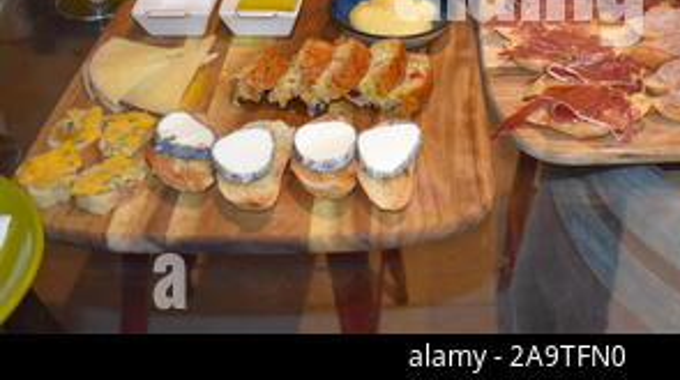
Prompt: What distance separates the cheese platter seen at (266, 132) from the camera in centimeters? Answer in a sentence.
Response: The camera is 118.9cm from the cheese platter seen at (266, 132).

